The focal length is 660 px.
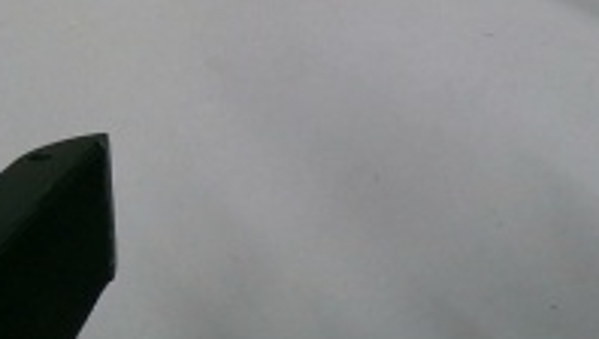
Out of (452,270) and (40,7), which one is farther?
(40,7)

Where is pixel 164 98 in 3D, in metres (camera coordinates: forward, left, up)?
(0.174, 0.035, 0.019)

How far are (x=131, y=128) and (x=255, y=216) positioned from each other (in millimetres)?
43

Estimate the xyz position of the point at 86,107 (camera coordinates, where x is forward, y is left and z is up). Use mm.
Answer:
(174, 56, 17)

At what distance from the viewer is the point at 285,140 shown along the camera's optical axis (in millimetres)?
161

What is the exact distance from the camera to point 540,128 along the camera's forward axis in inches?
6.17

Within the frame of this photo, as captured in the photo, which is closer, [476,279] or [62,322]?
[62,322]

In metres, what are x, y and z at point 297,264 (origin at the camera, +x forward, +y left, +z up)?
(0.143, 0.000, -0.020)

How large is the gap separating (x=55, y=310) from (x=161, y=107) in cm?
10.2

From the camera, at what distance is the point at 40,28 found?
7.65 inches

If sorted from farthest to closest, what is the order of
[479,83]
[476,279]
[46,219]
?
[479,83] > [476,279] > [46,219]

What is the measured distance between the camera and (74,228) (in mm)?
79

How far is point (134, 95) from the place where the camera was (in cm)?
17.5

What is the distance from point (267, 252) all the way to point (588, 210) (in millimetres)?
70

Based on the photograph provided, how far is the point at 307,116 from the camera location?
165 mm

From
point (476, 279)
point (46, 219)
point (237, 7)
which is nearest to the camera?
point (46, 219)

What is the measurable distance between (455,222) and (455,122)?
1.10 inches

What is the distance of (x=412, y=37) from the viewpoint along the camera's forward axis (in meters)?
0.178

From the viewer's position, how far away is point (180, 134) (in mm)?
166

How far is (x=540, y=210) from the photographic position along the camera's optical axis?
0.472 ft

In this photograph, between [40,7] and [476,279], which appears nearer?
[476,279]

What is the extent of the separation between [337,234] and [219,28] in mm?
75

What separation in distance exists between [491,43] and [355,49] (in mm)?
36
